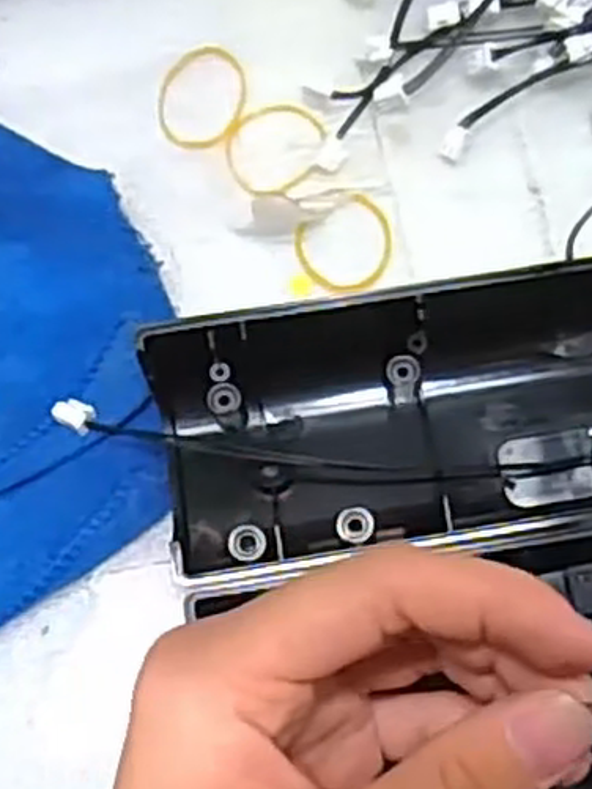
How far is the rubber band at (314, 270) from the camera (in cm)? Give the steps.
Edges: (349, 194), (349, 295)
Actual size ≈ 3.0 cm
Apparent size = 295 − 194 = 101 px
Focal length ≈ 1060 px
Distance from the camera = focal length × actual size ÷ apparent size = 1060 × 3.0 ÷ 101 = 31.5 cm
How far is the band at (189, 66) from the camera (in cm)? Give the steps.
Edges: (202, 46), (202, 151)
Actual size ≈ 3.2 cm
Apparent size = 151 − 46 = 105 px
Distance from the camera = focal length × actual size ÷ apparent size = 1060 × 3.2 ÷ 105 = 32.3 cm
